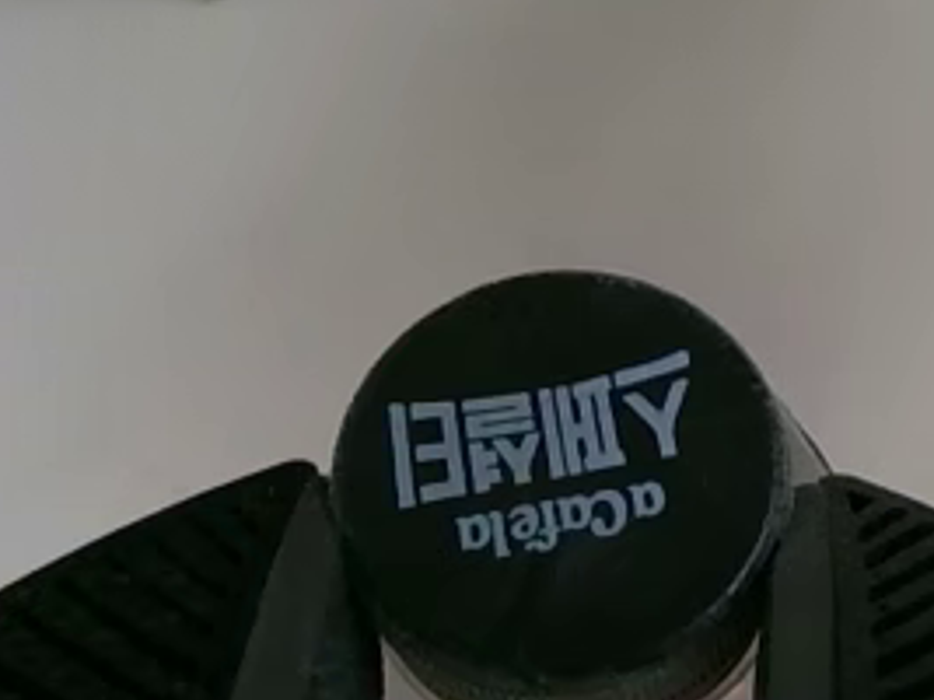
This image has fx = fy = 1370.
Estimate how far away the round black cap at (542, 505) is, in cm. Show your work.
True size: about 3.8 cm
Edges: (337, 505), (785, 505)
Size in pixels = 785 - 337 = 448 px
Distance from the camera = focal length * true size / size in pixels = 1370 * 3.8 / 448 = 11.6 cm
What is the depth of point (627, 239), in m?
0.353
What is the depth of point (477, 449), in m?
0.118
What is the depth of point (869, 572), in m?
0.109
